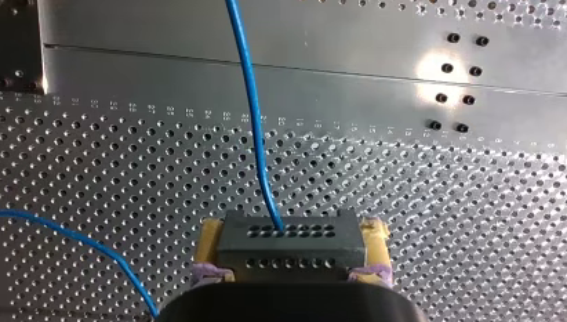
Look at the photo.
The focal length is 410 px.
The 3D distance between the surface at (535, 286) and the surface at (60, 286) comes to 0.585 metres.
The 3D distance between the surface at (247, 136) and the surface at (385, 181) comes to 0.164 metres.
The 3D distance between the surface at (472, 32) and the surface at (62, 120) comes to 0.438 metres.
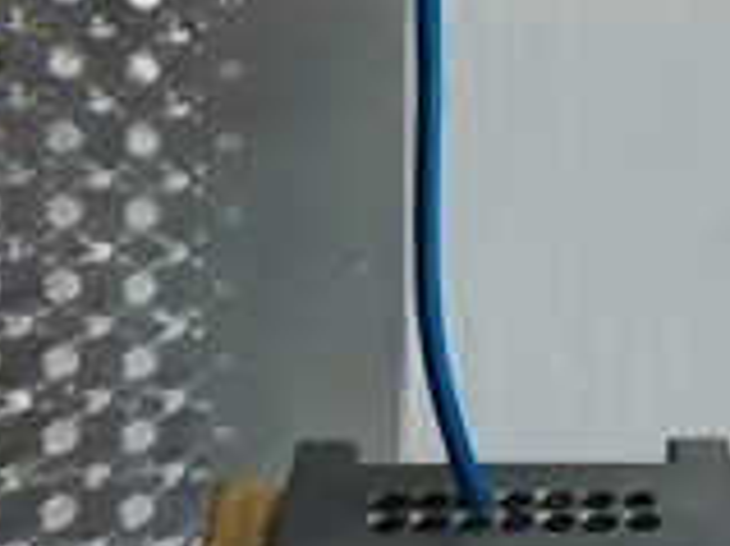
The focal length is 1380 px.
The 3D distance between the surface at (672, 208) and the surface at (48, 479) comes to 0.194 metres.
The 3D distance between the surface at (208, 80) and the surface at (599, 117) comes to 0.114 metres.
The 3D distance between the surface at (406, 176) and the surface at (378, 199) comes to 0.011 metres.
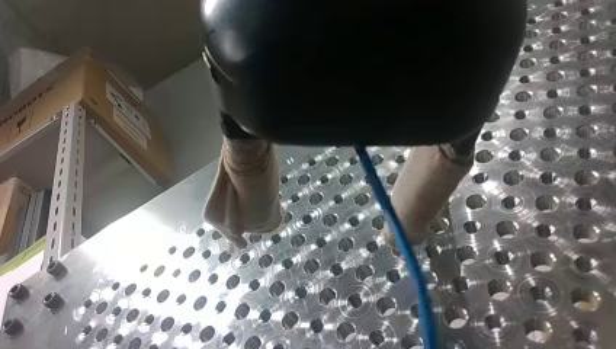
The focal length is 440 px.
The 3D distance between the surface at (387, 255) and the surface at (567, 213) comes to 0.075 metres.
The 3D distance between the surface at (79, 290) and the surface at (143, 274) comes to 0.051 metres.
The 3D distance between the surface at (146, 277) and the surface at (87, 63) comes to 1.481 metres.
